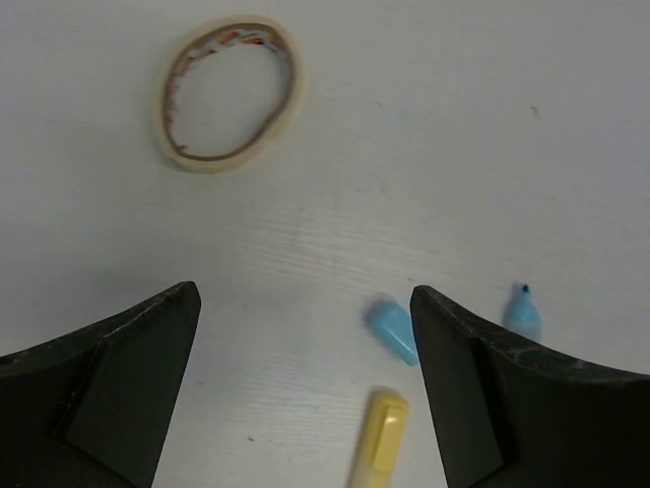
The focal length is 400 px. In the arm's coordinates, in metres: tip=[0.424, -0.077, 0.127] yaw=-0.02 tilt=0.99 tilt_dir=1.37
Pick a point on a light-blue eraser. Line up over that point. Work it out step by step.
Light-blue eraser: pixel (389, 320)
Going straight down, the gripper lands at: (266, 287)
Offset right in the image ~ 0.075 m
Offset up in the image ~ -0.020 m
Image right, in the arm's axes = (cos(yaw), sin(yaw)) = (cos(-0.02), sin(-0.02)) = (1.000, -0.020)
Image up, in the arm's axes = (-sin(yaw), cos(yaw)) = (0.020, 1.000)
Move = offset right * image right + offset up * image up = 0.075 * (1.000, -0.020) + (-0.020) * (0.020, 1.000) = (0.075, -0.022) m
Goal = tip + move = (0.424, -0.077) + (0.075, -0.022) = (0.499, -0.099) m
Length of the move = sqrt(0.075**2 + (-0.022)**2) = 0.078 m
Lined up before the move (within 0.02 m)? 0.078 >= 0.02, so no
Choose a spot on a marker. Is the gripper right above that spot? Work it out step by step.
Marker: pixel (522, 317)
Going straight down, the gripper lands at: (266, 287)
Offset right in the image ~ 0.179 m
Offset up in the image ~ -0.021 m
Image right, in the arm's axes = (cos(yaw), sin(yaw)) = (cos(-0.02), sin(-0.02)) = (1.000, -0.020)
Image up, in the arm's axes = (-sin(yaw), cos(yaw)) = (0.020, 1.000)
Move = offset right * image right + offset up * image up = 0.179 * (1.000, -0.020) + (-0.021) * (0.020, 1.000) = (0.179, -0.025) m
Goal = tip + move = (0.424, -0.077) + (0.179, -0.025) = (0.603, -0.102) m
Length of the move = sqrt(0.179**2 + (-0.025)**2) = 0.181 m
Lined up (within 0.02 m)? 0.181 >= 0.02, so no
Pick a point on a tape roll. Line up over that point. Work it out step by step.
Tape roll: pixel (219, 35)
Going straight down, the gripper lands at: (266, 287)
Offset right in the image ~ -0.033 m
Offset up in the image ~ 0.153 m
Image right, in the arm's axes = (cos(yaw), sin(yaw)) = (cos(-0.02), sin(-0.02)) = (1.000, -0.020)
Image up, in the arm's axes = (-sin(yaw), cos(yaw)) = (0.020, 1.000)
Move = offset right * image right + offset up * image up = -0.033 * (1.000, -0.020) + 0.153 * (0.020, 1.000) = (-0.030, 0.154) m
Goal = tip + move = (0.424, -0.077) + (-0.030, 0.154) = (0.394, 0.077) m
Length of the move = sqrt((-0.030)**2 + 0.154**2) = 0.157 m
Lined up before the move (within 0.02 m)? 0.157 >= 0.02, so no
